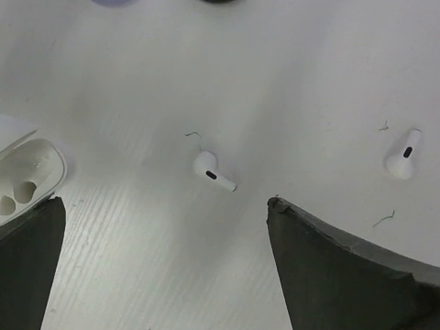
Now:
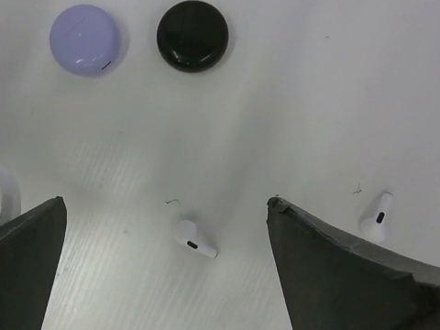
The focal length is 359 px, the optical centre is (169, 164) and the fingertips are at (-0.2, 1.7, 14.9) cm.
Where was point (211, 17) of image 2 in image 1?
out of view
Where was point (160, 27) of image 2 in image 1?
out of view
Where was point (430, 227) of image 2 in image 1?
out of view
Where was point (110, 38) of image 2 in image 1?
out of view
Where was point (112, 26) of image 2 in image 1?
out of view
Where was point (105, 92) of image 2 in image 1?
[128, 22]
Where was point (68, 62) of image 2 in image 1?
out of view
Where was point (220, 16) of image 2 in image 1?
out of view
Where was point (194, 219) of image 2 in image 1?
[214, 151]
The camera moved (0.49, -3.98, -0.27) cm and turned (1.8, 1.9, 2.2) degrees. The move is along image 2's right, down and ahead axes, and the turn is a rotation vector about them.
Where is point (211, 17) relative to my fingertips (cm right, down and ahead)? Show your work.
Match in image 1: out of view, so can't triangulate
Depth ≈ 23.8 cm
Right of the camera = (x - centre x) * depth / focal length = (211 - 169) * 23.8 / 359 = 2.8 cm
Down from the camera = (y - centre y) * depth / focal length = (17 - 164) * 23.8 / 359 = -9.7 cm
From the fingertips = (right, down, depth) - fingertips = (2.8, -9.7, 23.8) - (-0.2, 1.7, 14.9) = (3.0, -11.4, 8.9) cm
Would closing now pinch that exact spot? no
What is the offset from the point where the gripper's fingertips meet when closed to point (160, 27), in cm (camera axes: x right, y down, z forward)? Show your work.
Match in image 1: out of view, so can't triangulate
Depth ≈ 24.3 cm
Right of the camera = (x - centre x) * depth / focal length = (160 - 169) * 24.3 / 359 = -0.6 cm
Down from the camera = (y - centre y) * depth / focal length = (27 - 164) * 24.3 / 359 = -9.3 cm
From the fingertips = (right, down, depth) - fingertips = (-0.6, -9.3, 24.3) - (-0.2, 1.7, 14.9) = (-0.4, -11.0, 9.4) cm
Would closing now pinch that exact spot? no
